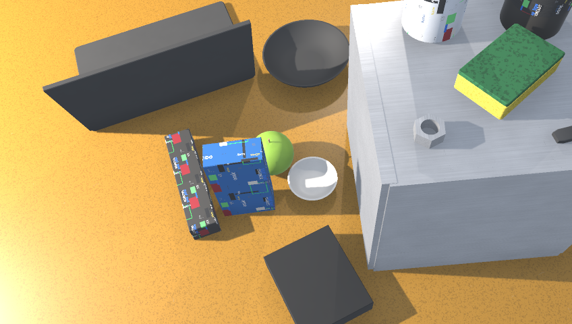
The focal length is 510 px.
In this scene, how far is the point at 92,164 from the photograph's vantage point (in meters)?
0.96

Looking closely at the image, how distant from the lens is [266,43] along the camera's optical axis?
1.02 meters

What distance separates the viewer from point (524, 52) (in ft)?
1.96

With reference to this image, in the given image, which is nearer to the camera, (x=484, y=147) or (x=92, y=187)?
(x=484, y=147)

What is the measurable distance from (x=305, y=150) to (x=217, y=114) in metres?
0.19

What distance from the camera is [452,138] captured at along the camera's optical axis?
58.5cm

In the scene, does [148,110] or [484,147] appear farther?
[148,110]

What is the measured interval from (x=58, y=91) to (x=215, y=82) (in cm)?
28.8

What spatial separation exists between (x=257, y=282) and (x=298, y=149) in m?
0.25

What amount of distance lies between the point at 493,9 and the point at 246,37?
0.38 meters

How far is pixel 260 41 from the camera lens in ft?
3.53

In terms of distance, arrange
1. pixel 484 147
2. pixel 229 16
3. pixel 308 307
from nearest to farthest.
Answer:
pixel 484 147, pixel 308 307, pixel 229 16

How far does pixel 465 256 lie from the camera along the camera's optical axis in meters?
0.78

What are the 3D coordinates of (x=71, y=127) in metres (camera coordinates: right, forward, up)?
(-0.418, 1.003, 0.066)

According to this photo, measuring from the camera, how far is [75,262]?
0.86 meters

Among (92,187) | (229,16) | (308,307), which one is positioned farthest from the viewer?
(229,16)

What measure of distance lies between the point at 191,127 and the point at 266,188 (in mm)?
251

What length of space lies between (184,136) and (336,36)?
0.36 metres

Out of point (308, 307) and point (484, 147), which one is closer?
point (484, 147)

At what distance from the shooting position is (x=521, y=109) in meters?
0.60

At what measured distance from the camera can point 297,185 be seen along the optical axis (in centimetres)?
89.0

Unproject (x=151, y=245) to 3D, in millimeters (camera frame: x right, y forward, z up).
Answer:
(-226, 864, -140)

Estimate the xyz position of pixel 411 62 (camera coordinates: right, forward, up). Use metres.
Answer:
(0.158, 0.645, 0.125)
